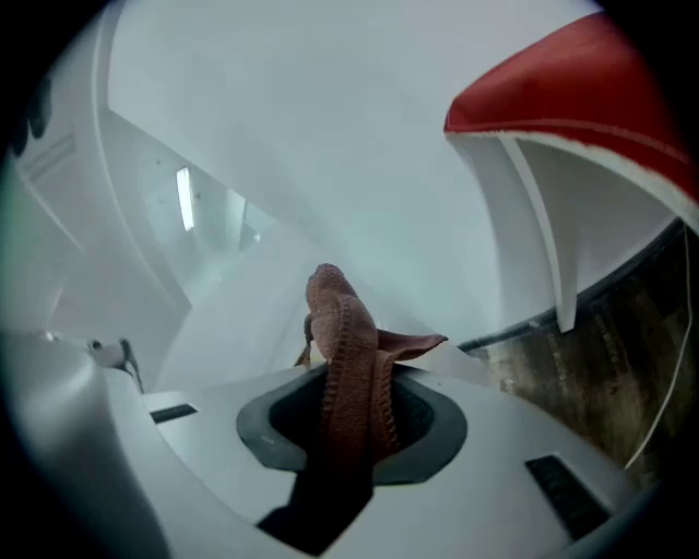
1. Can you tell how far pixel x=428, y=242 is from the camera?
327 mm
2. how far away is pixel x=308, y=203 from the camera in this shot
328 mm
3. What's nearer the camera in this picture, pixel x=271, y=200 or the cloth located at x=345, y=328?
The cloth located at x=345, y=328
4. Estimate depth: pixel x=458, y=142.
183 mm
